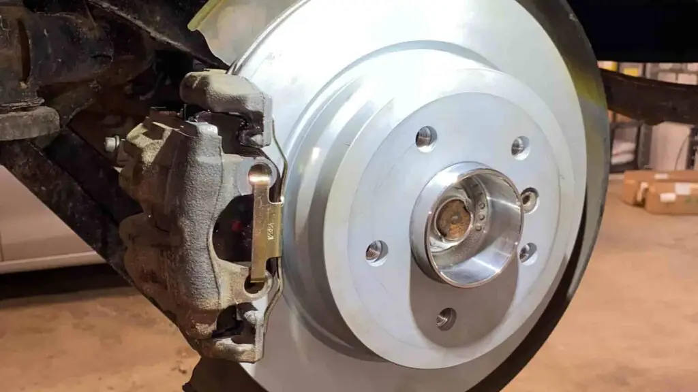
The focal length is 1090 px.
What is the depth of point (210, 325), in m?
0.580
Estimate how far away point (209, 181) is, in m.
0.555
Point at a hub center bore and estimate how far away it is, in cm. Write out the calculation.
Location: (466, 225)
Opposite edges: (445, 282), (487, 168)
Span in pixels = sqrt((487 - 445)^2 + (282 - 168)^2) = 121 px
Actual span ≈ 7.3 cm
Depth = focal length * actual span / span in pixels = 1090 * 7.3 / 121 = 65.8 cm
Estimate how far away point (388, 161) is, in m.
0.605
